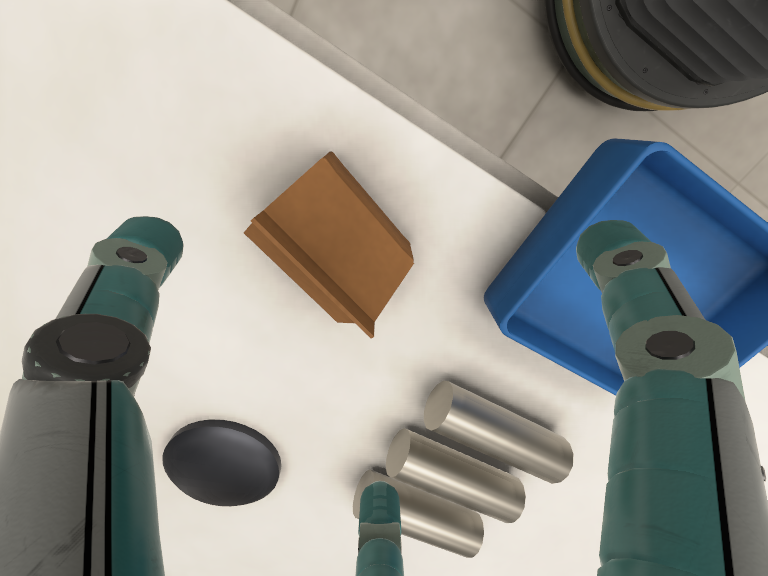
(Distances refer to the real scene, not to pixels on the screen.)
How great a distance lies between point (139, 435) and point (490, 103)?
1005 millimetres

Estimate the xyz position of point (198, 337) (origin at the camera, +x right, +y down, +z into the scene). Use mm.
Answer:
(-143, 38, 276)

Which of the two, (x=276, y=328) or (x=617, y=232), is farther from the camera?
(x=276, y=328)

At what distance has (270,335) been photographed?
10.85 inches

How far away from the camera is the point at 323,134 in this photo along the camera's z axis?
0.22 metres

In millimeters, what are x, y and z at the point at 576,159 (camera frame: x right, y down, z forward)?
(507, -339, 945)

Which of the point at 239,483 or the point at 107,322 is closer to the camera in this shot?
the point at 107,322

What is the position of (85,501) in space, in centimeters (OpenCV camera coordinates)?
(-3.8, 2.8, 4.6)

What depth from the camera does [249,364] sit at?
28.7 cm

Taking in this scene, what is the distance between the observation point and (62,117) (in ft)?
0.69

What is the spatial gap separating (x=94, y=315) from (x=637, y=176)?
0.901 ft

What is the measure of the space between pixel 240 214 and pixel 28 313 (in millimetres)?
184

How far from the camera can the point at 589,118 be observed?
2.964 ft

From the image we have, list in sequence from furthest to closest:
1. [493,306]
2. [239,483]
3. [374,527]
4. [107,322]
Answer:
[239,483], [493,306], [374,527], [107,322]

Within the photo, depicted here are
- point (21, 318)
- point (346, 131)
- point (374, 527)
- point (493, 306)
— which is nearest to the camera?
point (374, 527)

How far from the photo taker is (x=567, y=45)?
0.75m

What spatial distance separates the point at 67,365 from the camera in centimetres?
6.0

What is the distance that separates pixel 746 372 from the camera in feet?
0.97

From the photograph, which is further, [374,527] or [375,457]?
[375,457]

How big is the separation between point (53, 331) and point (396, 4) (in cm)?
98.2

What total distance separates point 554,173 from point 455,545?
0.92m

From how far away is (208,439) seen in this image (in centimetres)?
30.2

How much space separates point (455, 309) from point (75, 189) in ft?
0.87
